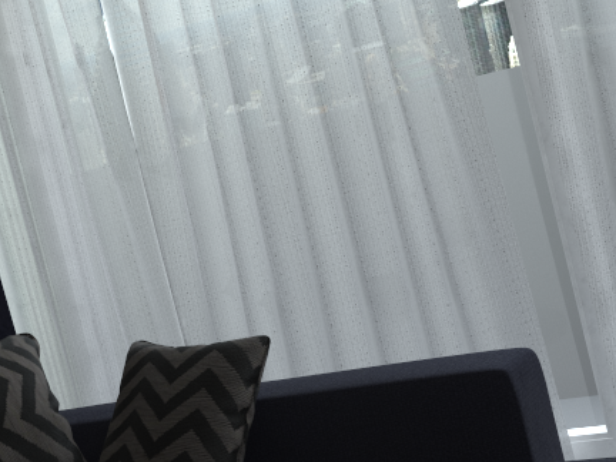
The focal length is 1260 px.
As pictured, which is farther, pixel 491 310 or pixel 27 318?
pixel 27 318

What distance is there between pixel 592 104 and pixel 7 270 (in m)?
2.00

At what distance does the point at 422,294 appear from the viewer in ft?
11.1

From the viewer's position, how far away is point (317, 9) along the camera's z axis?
3381 mm

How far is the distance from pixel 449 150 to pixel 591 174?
1.34 feet

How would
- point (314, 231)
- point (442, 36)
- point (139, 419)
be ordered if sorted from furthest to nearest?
point (314, 231), point (442, 36), point (139, 419)

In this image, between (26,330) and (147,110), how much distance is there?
87 cm

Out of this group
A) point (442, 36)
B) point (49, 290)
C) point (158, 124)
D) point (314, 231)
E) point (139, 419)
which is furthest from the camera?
point (49, 290)

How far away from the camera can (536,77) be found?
319 centimetres

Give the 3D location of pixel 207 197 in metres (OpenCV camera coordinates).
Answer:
(-0.29, -0.10, 3.69)

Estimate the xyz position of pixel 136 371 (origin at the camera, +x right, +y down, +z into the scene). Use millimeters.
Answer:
(-396, 324, 3023)

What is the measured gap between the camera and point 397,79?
325 cm

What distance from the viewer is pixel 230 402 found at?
2.83m

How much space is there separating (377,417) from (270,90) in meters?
1.13

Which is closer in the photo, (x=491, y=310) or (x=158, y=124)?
(x=491, y=310)

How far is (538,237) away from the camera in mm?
3309

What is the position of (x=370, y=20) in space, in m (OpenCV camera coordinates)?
(0.16, -0.56, 3.34)

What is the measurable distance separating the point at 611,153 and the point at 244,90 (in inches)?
42.6

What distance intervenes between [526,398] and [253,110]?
1285mm

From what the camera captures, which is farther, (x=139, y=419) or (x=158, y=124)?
(x=158, y=124)

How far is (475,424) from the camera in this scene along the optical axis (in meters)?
2.65

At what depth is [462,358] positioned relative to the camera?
275 cm

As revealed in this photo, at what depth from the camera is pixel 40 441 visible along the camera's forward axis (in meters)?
3.06
